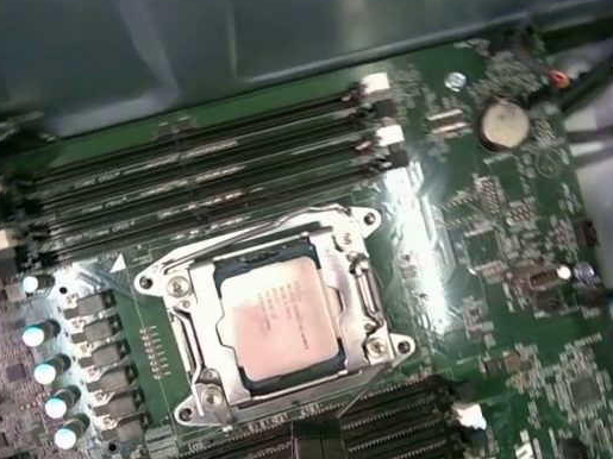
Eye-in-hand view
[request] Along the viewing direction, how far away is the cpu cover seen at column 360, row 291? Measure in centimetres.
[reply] 19.2 centimetres
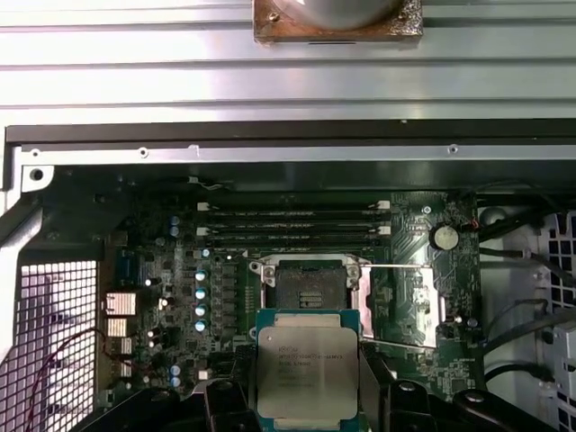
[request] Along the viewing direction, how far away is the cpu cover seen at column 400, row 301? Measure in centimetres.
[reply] 29.8 centimetres
